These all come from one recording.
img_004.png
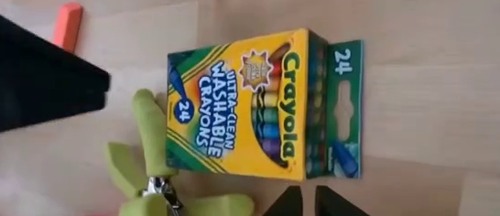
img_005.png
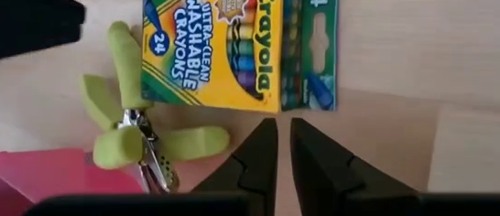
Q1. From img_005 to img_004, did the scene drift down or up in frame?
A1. down

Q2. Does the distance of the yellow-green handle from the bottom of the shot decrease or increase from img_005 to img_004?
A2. decrease

